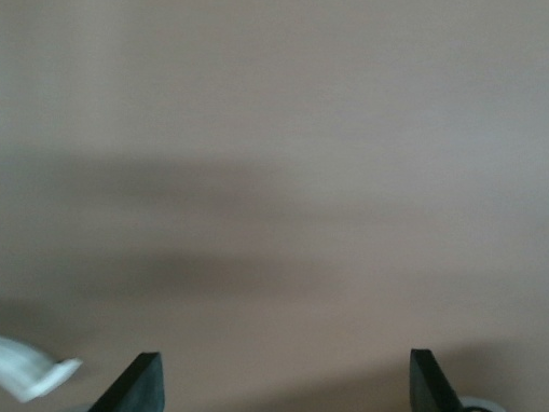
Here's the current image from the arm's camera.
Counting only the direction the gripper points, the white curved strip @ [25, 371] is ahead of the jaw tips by 15.7 centimetres.
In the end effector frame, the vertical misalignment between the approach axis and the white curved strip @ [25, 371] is 8.7 centimetres down.
